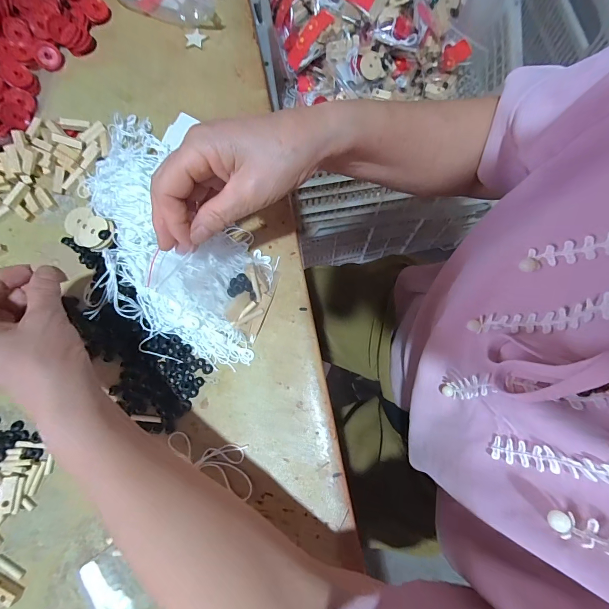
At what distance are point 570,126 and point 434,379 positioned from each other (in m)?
0.22

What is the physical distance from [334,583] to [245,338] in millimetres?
202

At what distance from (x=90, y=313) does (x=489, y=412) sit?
371mm

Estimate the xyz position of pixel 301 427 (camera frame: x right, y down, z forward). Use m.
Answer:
(-0.002, 0.113, 0.305)

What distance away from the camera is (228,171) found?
21.9cm

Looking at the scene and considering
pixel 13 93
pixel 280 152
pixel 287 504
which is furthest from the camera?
pixel 13 93

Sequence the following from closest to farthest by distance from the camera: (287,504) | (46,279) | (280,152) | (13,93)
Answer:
1. (280,152)
2. (46,279)
3. (287,504)
4. (13,93)

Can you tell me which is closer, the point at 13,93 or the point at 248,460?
the point at 248,460

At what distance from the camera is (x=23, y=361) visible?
215 millimetres

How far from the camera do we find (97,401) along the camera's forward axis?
22.6cm

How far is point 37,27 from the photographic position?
394 mm

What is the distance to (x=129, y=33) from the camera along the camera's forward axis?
0.41 m

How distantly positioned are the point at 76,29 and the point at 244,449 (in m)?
0.52

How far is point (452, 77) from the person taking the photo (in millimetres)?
556

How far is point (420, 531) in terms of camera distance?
0.39m

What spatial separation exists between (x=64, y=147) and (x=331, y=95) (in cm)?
37.7

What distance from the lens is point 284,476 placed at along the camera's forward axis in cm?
30.0

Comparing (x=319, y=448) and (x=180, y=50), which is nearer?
(x=319, y=448)

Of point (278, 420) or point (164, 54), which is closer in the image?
point (278, 420)

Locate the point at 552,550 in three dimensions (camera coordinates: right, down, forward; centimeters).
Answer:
(13.1, 13.0, 17.4)

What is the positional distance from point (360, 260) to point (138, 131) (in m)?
0.78

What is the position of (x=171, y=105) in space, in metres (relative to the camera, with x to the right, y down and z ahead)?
(-0.157, -0.234, 0.389)

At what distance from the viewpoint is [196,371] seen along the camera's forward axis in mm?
325
